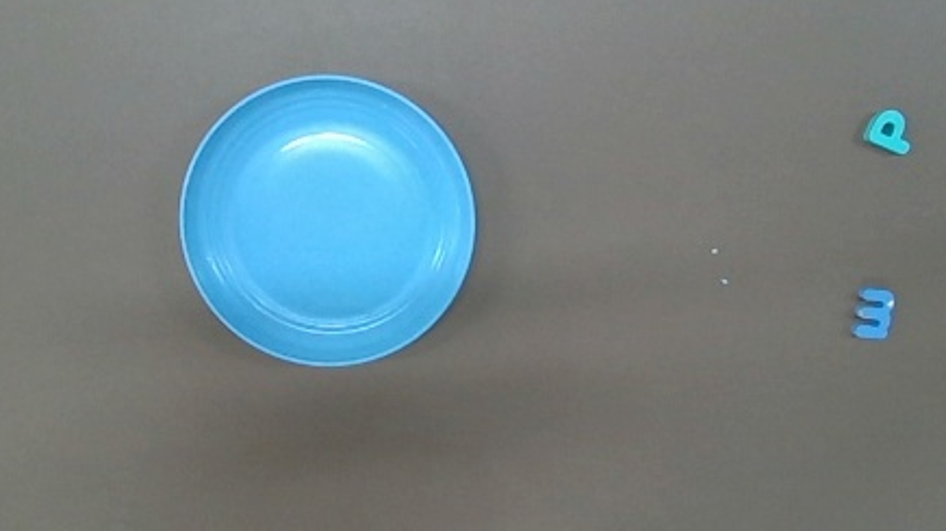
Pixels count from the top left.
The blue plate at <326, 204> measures 19.7 cm across.
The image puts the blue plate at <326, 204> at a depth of 58.0 cm.
